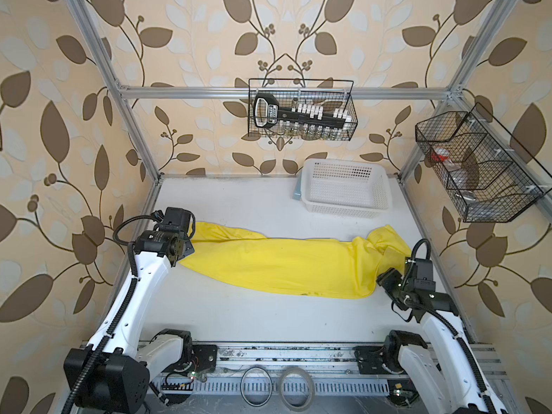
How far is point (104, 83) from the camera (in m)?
0.895
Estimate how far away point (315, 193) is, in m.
1.167
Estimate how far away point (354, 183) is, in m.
1.183
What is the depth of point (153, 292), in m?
0.489
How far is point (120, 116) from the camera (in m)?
0.987
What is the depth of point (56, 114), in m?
0.695
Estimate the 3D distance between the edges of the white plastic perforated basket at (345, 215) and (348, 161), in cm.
26.9
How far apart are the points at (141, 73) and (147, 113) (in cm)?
15.7
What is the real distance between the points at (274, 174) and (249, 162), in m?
0.138
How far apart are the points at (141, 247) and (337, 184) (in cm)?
90.8
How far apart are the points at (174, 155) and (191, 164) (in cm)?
8.4
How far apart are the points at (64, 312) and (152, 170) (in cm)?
67.4
